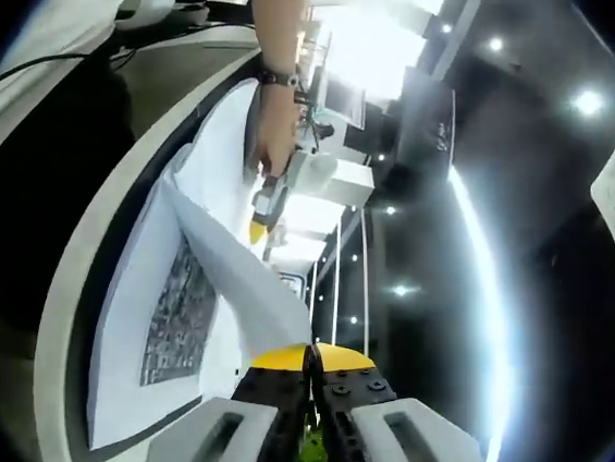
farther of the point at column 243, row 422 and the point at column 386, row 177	the point at column 386, row 177
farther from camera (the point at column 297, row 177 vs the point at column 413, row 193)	the point at column 413, row 193
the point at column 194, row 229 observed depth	0.144 meters
